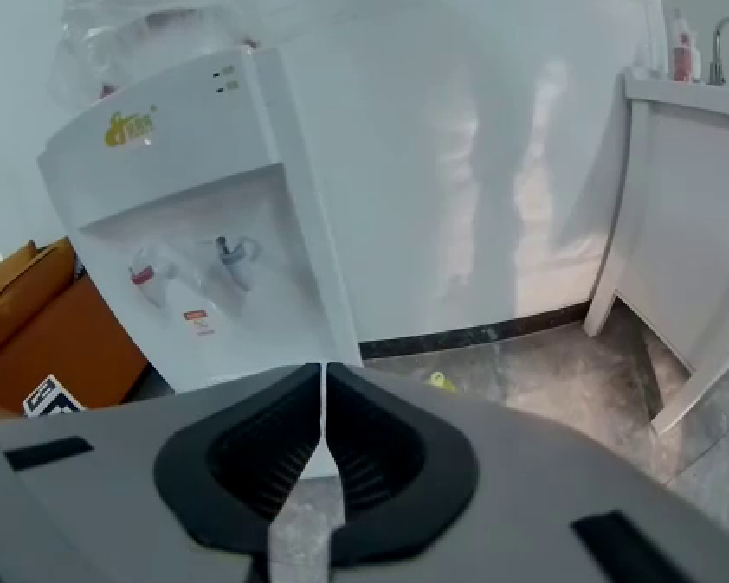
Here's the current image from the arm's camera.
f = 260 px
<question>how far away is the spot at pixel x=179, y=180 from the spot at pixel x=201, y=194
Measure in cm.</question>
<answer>3.6 cm.</answer>
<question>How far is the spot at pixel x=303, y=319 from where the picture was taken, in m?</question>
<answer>0.307 m.</answer>
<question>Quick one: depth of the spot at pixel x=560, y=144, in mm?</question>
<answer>473 mm.</answer>
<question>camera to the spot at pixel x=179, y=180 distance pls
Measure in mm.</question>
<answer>166 mm.</answer>
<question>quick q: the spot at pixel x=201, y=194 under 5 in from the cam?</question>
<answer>No.</answer>
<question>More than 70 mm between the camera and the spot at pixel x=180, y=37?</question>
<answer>Yes.</answer>
